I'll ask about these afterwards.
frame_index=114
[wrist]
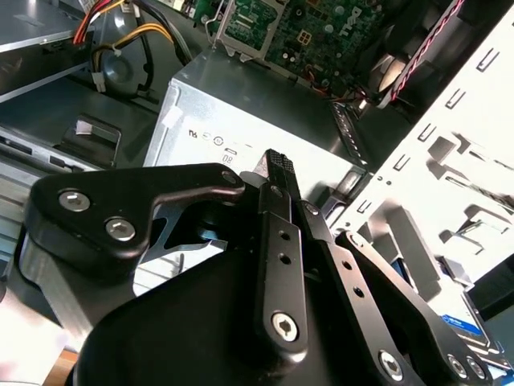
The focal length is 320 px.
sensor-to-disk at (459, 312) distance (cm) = 37
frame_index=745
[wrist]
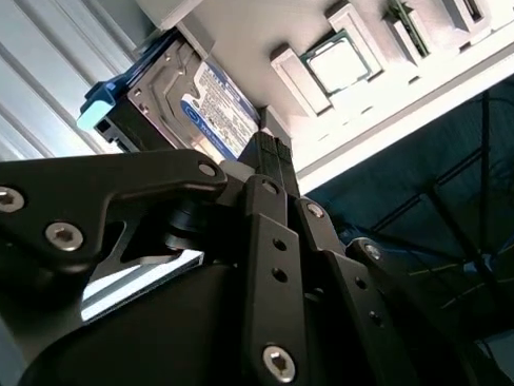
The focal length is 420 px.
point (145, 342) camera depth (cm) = 7
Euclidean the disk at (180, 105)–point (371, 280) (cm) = 13
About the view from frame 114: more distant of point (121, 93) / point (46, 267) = point (121, 93)
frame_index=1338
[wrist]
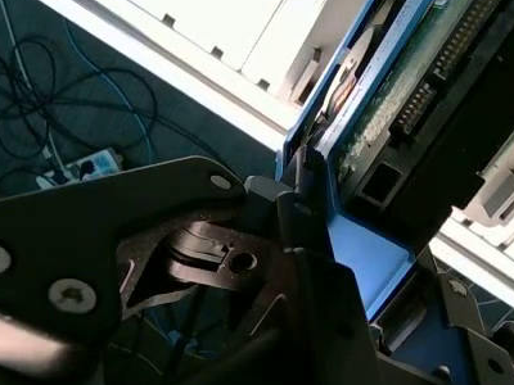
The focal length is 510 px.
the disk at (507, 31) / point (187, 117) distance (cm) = 120
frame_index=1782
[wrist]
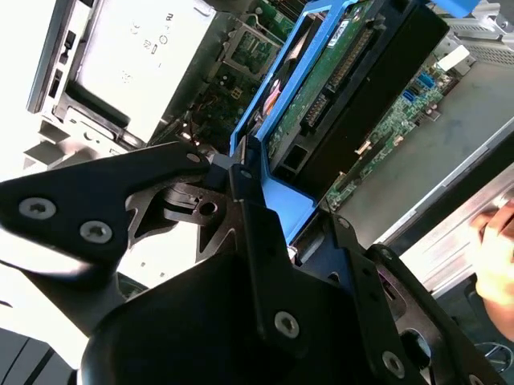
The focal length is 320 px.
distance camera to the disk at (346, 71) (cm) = 12
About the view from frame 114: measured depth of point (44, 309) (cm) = 8
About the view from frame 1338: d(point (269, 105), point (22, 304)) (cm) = 34
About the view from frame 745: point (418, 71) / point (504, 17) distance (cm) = 7
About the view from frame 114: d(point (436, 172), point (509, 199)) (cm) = 11
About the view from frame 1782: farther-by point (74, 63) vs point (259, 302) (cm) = 19
